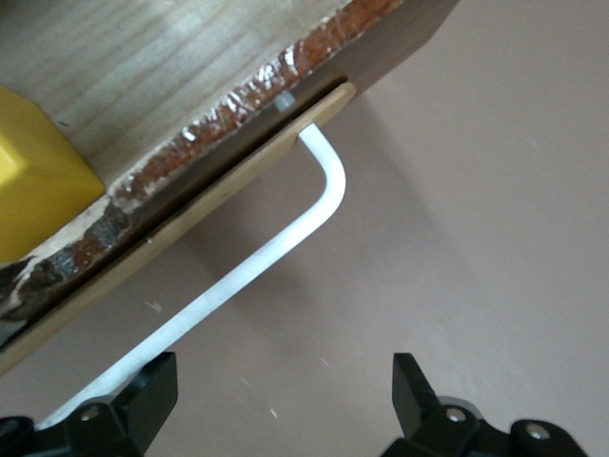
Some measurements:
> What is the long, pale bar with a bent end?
It looks like a handle fixed to the thin wooden front panel.
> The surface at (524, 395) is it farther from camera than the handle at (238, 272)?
Yep.
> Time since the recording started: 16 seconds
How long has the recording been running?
The recording has been running for 16 seconds.
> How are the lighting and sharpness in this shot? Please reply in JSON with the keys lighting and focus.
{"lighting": "soft indoor light with gentle shadows", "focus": "slightly soft"}
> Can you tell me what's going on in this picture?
A dark gripper is positioned near a pale handle on a wooden piece with a worn brown edge, with something yellow resting on top.
